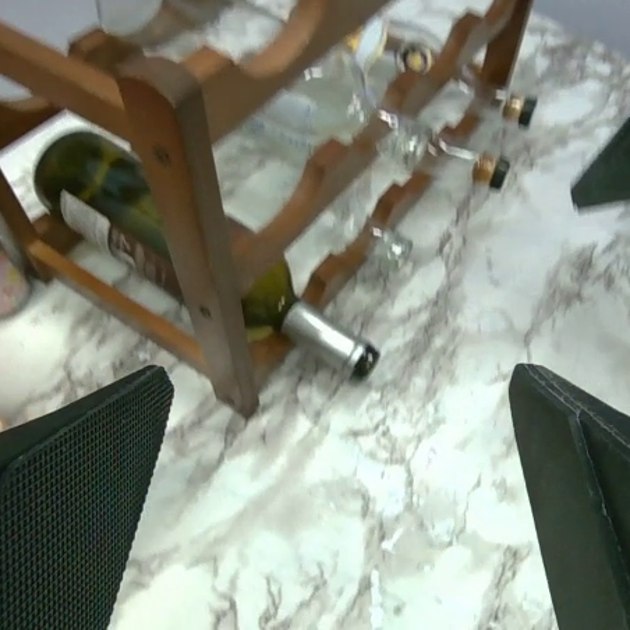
[request] Pulling the wine bottle seen at (89, 176) toward the side edge of the photo it's farthest from: right or left?
[reply] right
[request] Left or right: which direction should I push the wine bottle seen at (89, 176) to widen its gap from the photo's centre line?
[reply] left
[request] Which half of the photo, right or left, would you crop off to get rid of the part of the wine rack seen at (138, 94)?
[reply] left
